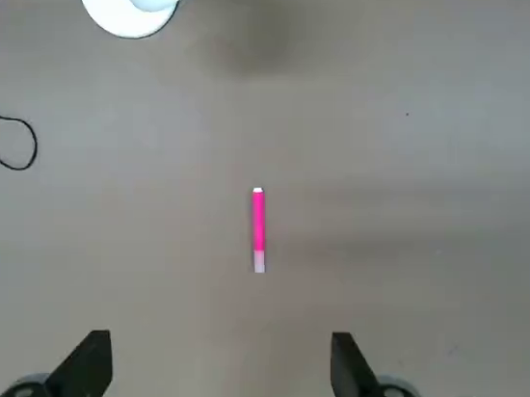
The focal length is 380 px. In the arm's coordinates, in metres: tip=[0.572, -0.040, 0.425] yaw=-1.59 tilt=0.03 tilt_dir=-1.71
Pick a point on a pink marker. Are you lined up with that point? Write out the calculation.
Pink marker: at (257, 192)
Going straight down, the gripper lands at: (235, 213)
Gap right in the image ≈ 0.033 m
Gap up in the image ≈ 0.034 m
Image right, in the arm's axes = (cos(yaw), sin(yaw)) = (cos(-1.59), sin(-1.59)) = (-0.019, -1.000)
Image up, in the arm's axes = (-sin(yaw), cos(yaw)) = (1.000, -0.019)
Move = gap right × image right + gap up × image up = 0.033 × (-0.019, -1.000) + 0.034 × (1.000, -0.019) = (0.033, -0.034) m
Target = tip + move = (0.572, -0.040) + (0.033, -0.034) = (0.605, -0.074) m
Length of the move = √(0.033² + (-0.034)²) = 0.047 m
Lined up (within 0.02 m)? 0.047 ≥ 0.02, so no
